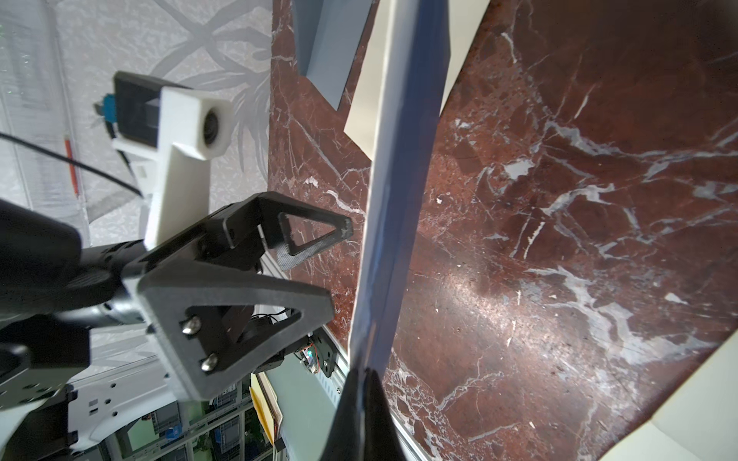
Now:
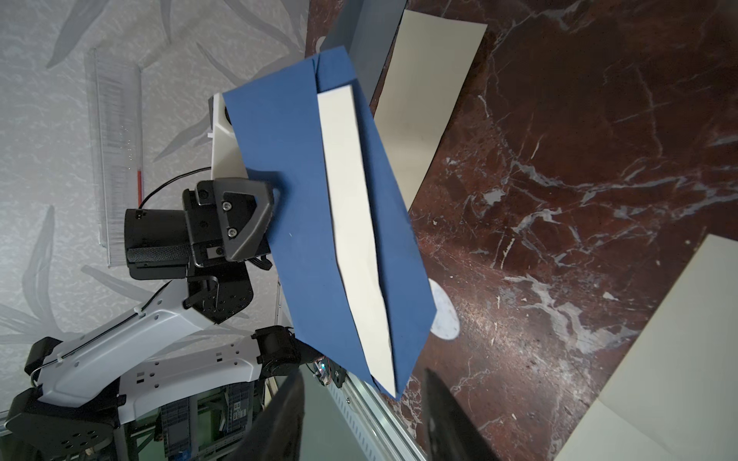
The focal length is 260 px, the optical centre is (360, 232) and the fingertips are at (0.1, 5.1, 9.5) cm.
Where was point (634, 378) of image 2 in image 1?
[703, 401]
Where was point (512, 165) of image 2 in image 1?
[547, 127]
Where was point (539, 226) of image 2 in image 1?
[581, 207]
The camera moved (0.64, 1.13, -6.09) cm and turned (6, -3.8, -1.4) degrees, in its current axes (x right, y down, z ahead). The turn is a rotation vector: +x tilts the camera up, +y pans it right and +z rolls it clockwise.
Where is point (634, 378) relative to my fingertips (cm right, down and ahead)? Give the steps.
Same point in image 1: (703, 401)
Lens distortion: small
With the camera's turn undone = (703, 401) rotated by (-6, 3.8, 1.4) degrees = (784, 474)
Disparity in x = 784 - 634 = 150 px
Pixels from centre = 784 - 360 = 424 px
Depth = (focal length · move right - pixels from centre · move ahead) / disparity = (260 · 0.64 - 424 · (-6.09)) / 150 = (166.4 - (-2582.16)) / 150 = 2748.56 / 150 = 18.3 cm
Right of the camera ≈ 19.4 cm
Down from the camera ≈ 9.6 cm
From the fingertips = (right, down, depth) - fingertips = (19.4, 9.6, 18.3) - (0.1, 5.1, 9.5) = (19.3, 4.5, 8.8) cm
Between the fingers? no
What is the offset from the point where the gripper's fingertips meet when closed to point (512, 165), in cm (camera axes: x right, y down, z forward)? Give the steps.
Same point in image 1: (547, 127)
Lens distortion: small
With the camera's turn undone = (547, 127) rotated by (-6, 3.8, 1.4) degrees = (569, 158)
Disparity in x = 569 - 512 = 57 px
Pixels from centre = 569 - 360 = 209 px
Depth = (focal length · move right - pixels from centre · move ahead) / disparity = (260 · 0.64 - 209 · (-6.09)) / 57 = (166.4 - (-1272.81)) / 57 = 1439.21 / 57 = 25.2 cm
Right of the camera ≈ 14.8 cm
Down from the camera ≈ -6.1 cm
From the fingertips = (right, down, depth) - fingertips = (14.8, -6.1, 25.2) - (0.1, 5.1, 9.5) = (14.7, -11.2, 15.7) cm
Between the fingers? no
